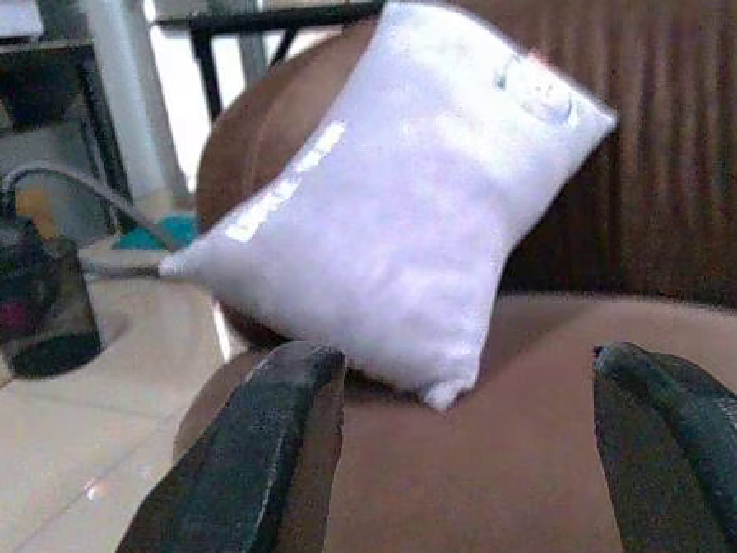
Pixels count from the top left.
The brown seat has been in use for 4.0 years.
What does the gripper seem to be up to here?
handling a pillow on a sofa

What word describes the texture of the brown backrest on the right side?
ribbed

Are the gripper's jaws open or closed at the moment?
open

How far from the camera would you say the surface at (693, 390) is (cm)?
7.6 cm

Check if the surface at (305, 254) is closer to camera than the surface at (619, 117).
Yes

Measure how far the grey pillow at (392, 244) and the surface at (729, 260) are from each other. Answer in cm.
37.7 cm

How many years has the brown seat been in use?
The brown seat has been in use for 4.0 years.

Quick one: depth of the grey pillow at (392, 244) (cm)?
51.9 cm

